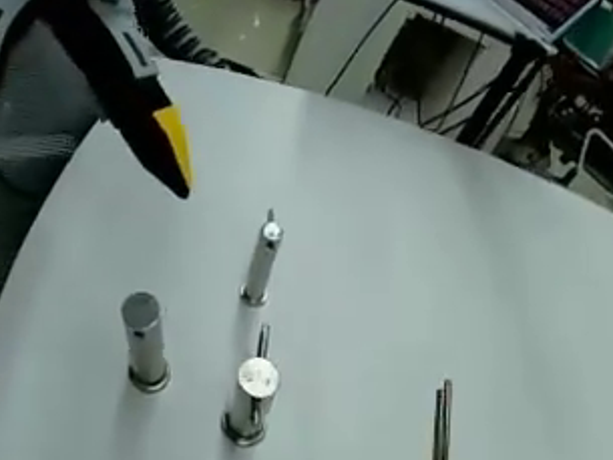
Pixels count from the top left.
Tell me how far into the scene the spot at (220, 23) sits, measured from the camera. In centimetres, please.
I'd say 254.7 centimetres.
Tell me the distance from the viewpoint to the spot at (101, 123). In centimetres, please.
Its depth is about 36.5 centimetres.
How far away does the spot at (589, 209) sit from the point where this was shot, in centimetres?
It's 58.3 centimetres away.
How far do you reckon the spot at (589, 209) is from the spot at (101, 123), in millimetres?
approx 690 millimetres
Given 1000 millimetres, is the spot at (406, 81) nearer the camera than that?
No
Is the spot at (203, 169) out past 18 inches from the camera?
No
